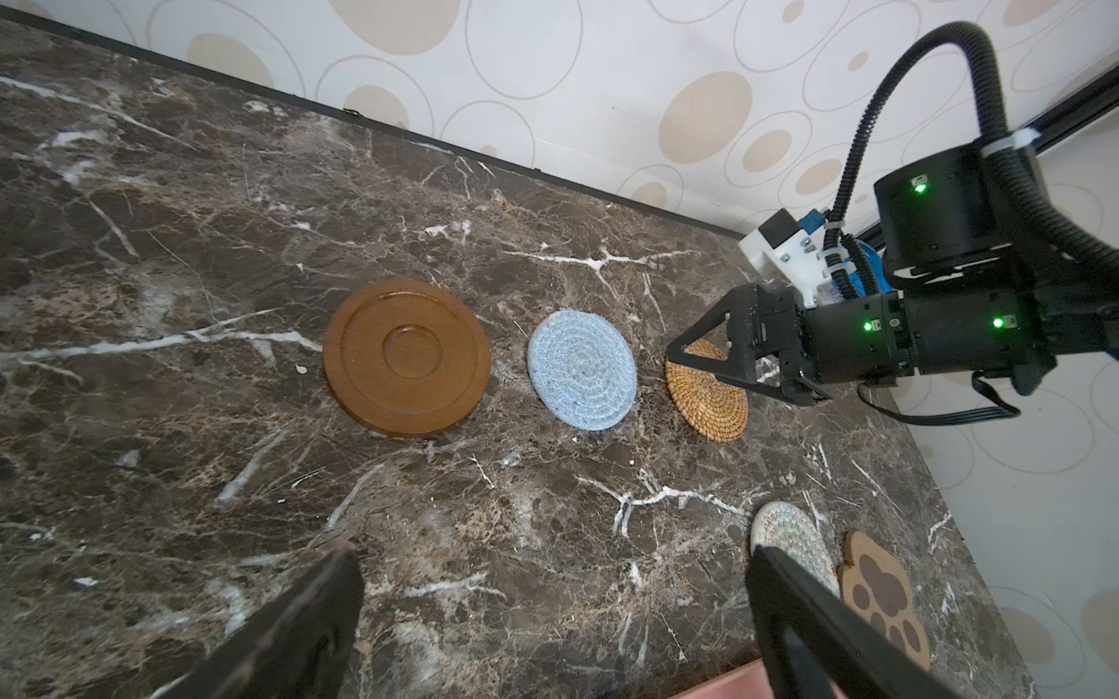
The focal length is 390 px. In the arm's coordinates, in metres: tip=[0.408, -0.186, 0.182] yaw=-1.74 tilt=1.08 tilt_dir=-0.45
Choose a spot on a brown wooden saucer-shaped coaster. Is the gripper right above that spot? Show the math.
Brown wooden saucer-shaped coaster: pixel (405, 343)
Going straight down, the gripper lands at: (423, 588)
Gap right in the picture ≈ -0.036 m
Gap up in the picture ≈ 0.140 m
Picture right, in the arm's axes = (cos(yaw), sin(yaw)) = (cos(-1.74), sin(-1.74)) = (-0.168, -0.986)
Picture up, in the arm's axes = (-sin(yaw), cos(yaw)) = (0.986, -0.168)
Move = gap right · picture right + gap up · picture up = -0.036 · (-0.168, -0.986) + 0.140 · (0.986, -0.168) = (0.144, 0.012) m
Target = tip + move = (0.408, -0.186) + (0.144, 0.012) = (0.552, -0.174) m
Length of the move = √(0.144² + 0.012²) = 0.144 m
Lined up (within 0.02 m)? 0.144 ≥ 0.02, so no
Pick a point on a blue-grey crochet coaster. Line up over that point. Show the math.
Blue-grey crochet coaster: pixel (580, 357)
Going straight down, the gripper lands at: (423, 588)
Gap right in the picture ≈ 0.104 m
Gap up in the picture ≈ 0.163 m
Picture right, in the arm's axes = (cos(yaw), sin(yaw)) = (cos(-1.74), sin(-1.74)) = (-0.168, -0.986)
Picture up, in the arm's axes = (-sin(yaw), cos(yaw)) = (0.986, -0.168)
Move = gap right · picture right + gap up · picture up = 0.104 · (-0.168, -0.986) + 0.163 · (0.986, -0.168) = (0.143, -0.130) m
Target = tip + move = (0.408, -0.186) + (0.143, -0.130) = (0.551, -0.316) m
Length of the move = √(0.143² + (-0.130)²) = 0.193 m
Lined up before the move (within 0.02 m)? 0.193 ≥ 0.02, so no
